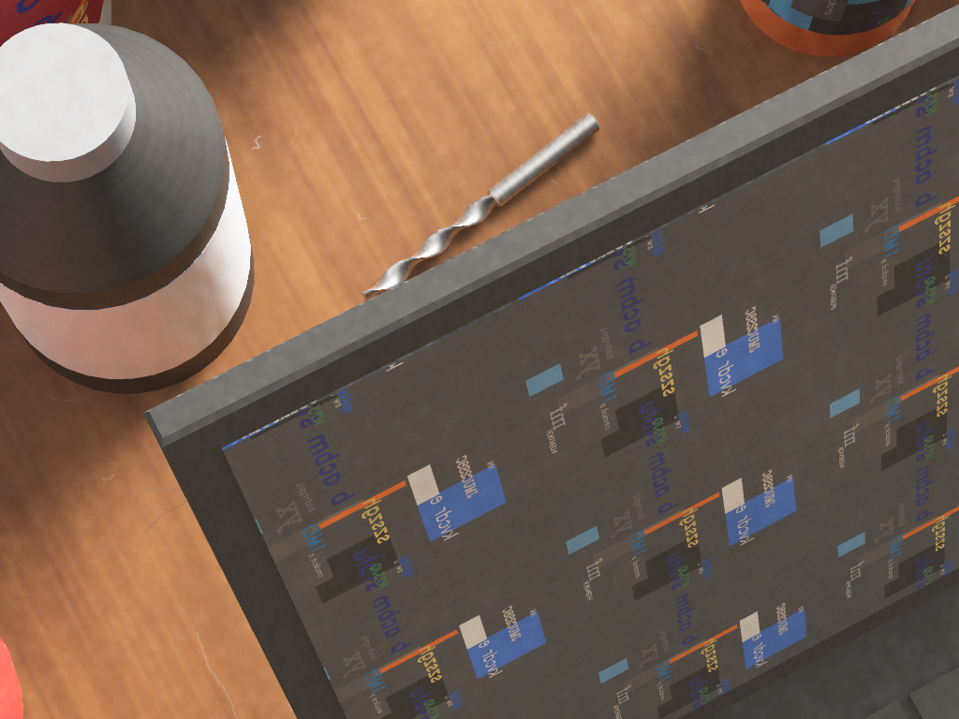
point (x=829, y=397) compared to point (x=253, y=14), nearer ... point (x=829, y=397)
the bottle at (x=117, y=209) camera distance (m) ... 0.521
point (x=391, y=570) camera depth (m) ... 0.468
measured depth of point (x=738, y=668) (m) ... 0.574
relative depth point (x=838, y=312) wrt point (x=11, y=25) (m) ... -0.107
